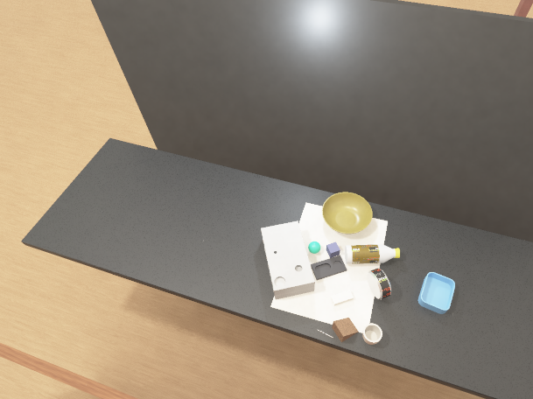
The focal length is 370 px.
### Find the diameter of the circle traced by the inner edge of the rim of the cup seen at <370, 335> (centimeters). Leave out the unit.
4.2

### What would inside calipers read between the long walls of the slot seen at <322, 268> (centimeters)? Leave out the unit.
2.7

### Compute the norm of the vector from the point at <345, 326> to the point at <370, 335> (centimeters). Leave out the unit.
7.6

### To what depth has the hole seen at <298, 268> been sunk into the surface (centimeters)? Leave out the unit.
1.2

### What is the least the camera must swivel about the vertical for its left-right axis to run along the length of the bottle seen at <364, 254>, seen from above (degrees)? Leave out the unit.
1

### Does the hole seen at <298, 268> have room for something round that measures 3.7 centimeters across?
no

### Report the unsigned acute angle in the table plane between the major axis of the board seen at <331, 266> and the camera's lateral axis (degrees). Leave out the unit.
16

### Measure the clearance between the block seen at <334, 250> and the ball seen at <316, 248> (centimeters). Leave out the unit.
1.8

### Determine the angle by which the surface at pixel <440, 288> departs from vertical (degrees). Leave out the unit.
90

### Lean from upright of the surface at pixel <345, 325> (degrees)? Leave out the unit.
46

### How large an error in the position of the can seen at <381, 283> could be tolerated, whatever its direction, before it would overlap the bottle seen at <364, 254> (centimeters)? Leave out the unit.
3.3

